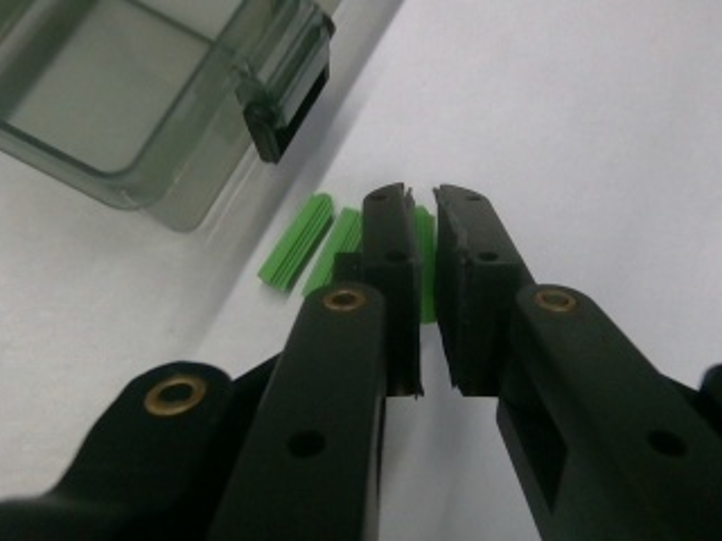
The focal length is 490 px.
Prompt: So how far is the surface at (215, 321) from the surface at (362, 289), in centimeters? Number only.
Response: 5

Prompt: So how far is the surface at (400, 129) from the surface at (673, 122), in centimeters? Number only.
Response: 8

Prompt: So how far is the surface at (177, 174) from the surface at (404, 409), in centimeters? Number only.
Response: 7

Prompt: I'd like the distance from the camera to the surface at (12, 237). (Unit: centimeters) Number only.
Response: 12

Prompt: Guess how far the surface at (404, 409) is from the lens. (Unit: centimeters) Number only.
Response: 11

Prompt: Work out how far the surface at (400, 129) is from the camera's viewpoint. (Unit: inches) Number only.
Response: 5

